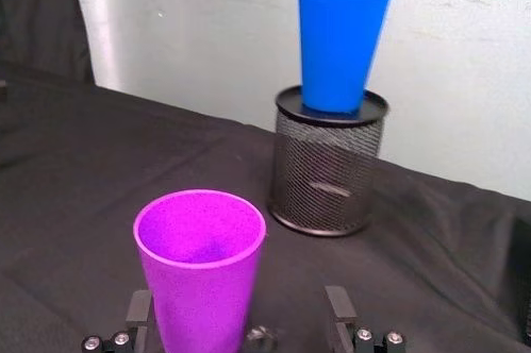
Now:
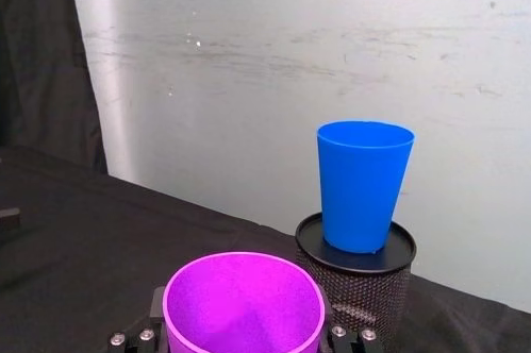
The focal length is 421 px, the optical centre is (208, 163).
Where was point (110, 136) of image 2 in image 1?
[98, 61]
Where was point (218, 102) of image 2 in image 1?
[208, 21]
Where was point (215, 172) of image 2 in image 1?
[204, 95]
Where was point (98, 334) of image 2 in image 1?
[86, 201]
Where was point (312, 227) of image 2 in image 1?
[292, 96]
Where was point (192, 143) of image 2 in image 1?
[181, 65]
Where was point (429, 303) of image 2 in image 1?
[401, 181]
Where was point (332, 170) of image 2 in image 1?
[313, 25]
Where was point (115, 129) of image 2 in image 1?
[104, 53]
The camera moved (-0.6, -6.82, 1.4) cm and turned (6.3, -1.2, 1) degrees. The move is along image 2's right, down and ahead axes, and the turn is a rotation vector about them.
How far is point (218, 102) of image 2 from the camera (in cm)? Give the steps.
Match in image 1: (208, 21)
Lens distortion: small
Without the rotation = (208, 21) rotated by (-6.3, 1.2, -1) degrees = (215, 71)
Shift in y = 71 - 102 = -31 px
Pixels from centre = 71 - 163 = -92 px
Depth = (focal length * move down - pixels from centre * move ahead) / shift = (421 * (-6.82) - (-92) * 1.4) / (-31) = (-2871.22 - (-128.8)) / (-31) = -2742.42 / (-31) = 88.5 cm
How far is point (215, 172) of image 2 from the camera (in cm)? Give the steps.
Match in image 1: (204, 95)
Lens distortion: small
Without the rotation = (204, 95) rotated by (-6.3, 1.2, -1) degrees = (212, 142)
Shift in y = 142 - 172 = -30 px
Pixels from centre = 142 - 163 = -21 px
Depth = (focal length * move down - pixels from centre * move ahead) / shift = (421 * (-6.82) - (-21) * 1.4) / (-30) = (-2871.22 - (-29.4)) / (-30) = -2841.82 / (-30) = 94.7 cm
